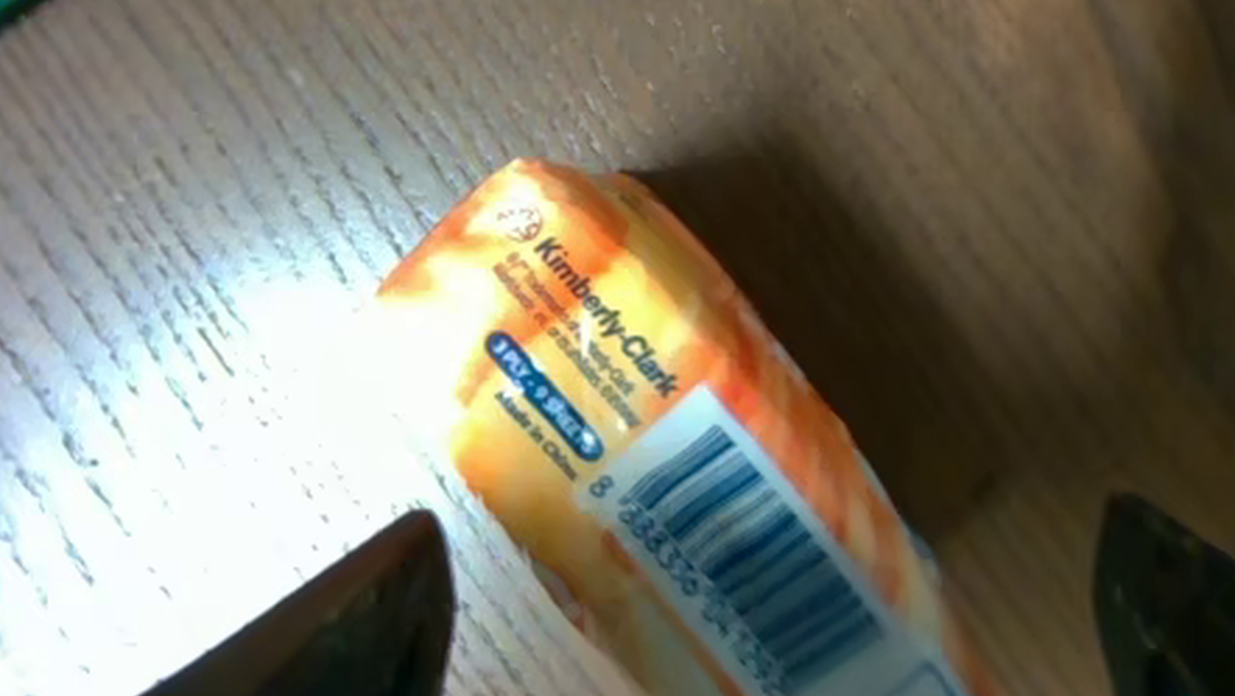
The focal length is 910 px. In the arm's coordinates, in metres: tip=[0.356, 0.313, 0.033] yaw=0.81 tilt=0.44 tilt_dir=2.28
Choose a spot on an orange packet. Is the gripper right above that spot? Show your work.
Orange packet: at (646, 443)
Spot straight below the gripper: (752, 586)
Offset right in the image ≈ -0.011 m
Offset up in the image ≈ 0.017 m
Image right, in the arm's axes = (cos(yaw), sin(yaw)) = (cos(0.81), sin(0.81)) = (0.689, 0.724)
Image up, in the arm's axes = (-sin(yaw), cos(yaw)) = (-0.724, 0.689)
Move = offset right * image right + offset up * image up = -0.011 * (0.689, 0.724) + 0.017 * (-0.724, 0.689) = (-0.020, 0.004) m
Goal = tip + move = (0.356, 0.313) + (-0.020, 0.004) = (0.336, 0.317) m
Length of the move = sqrt((-0.020)^2 + 0.004^2) = 0.02040 m
Lined up (within 0.02 m)? 0.02040 >= 0.02, so no
